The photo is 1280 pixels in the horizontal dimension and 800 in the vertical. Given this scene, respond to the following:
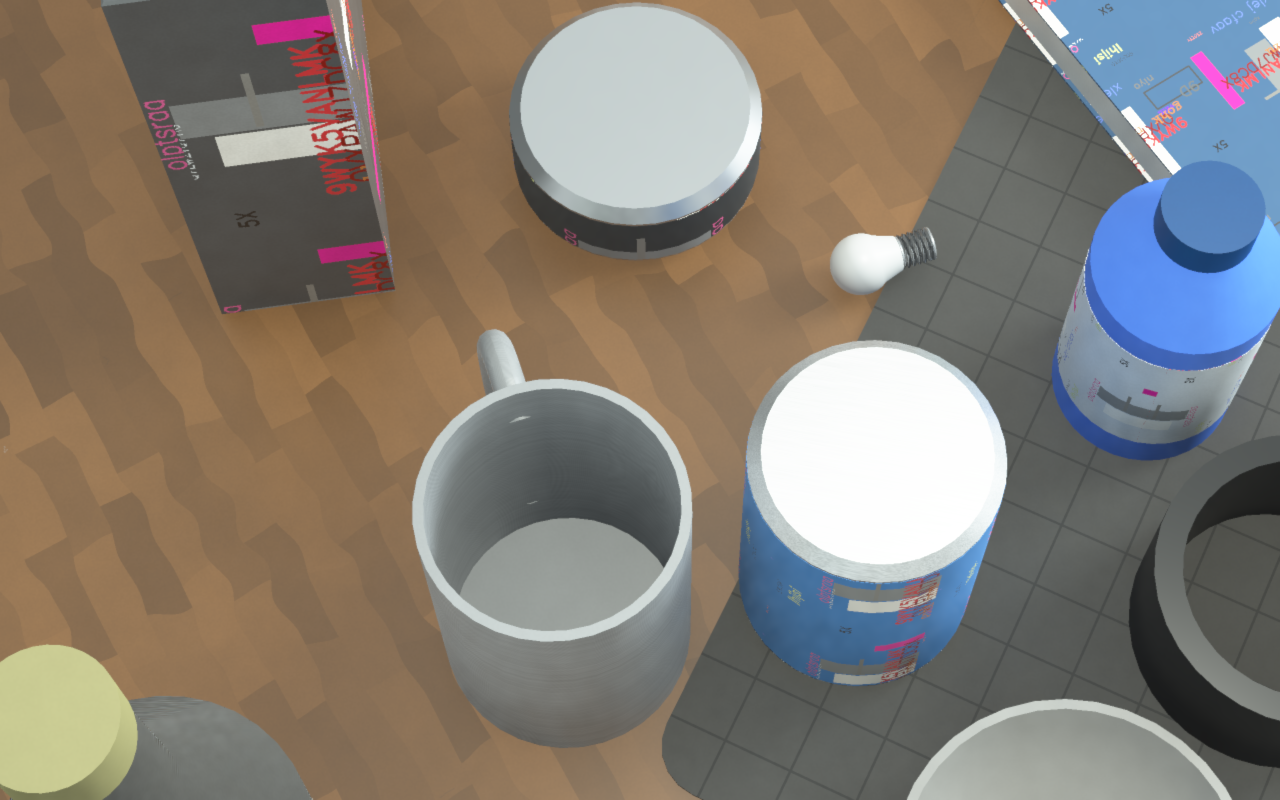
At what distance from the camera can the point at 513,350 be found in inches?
29.80

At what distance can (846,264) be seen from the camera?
0.847 m

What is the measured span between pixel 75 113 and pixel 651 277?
0.695 feet

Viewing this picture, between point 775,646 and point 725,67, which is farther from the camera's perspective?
point 725,67

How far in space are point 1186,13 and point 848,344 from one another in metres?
0.225

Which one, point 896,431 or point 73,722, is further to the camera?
point 896,431

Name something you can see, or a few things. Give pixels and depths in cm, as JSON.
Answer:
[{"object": "bottle", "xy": [1168, 312], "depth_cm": 75.3}, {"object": "can", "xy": [867, 510], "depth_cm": 71.6}]

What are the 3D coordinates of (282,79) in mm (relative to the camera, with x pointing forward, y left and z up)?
(730, 102, 92)

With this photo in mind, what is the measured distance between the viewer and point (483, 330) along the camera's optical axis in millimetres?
861

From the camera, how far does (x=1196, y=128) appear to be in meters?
0.864

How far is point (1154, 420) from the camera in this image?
807 millimetres

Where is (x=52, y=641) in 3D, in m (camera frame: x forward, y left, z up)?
(0.820, 0.189, -0.078)

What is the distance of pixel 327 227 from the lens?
2.680ft

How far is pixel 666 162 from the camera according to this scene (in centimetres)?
84.5

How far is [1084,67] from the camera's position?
87.4cm

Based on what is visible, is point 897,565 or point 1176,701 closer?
point 897,565

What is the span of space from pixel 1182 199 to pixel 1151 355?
5.4cm

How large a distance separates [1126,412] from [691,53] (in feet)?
0.623
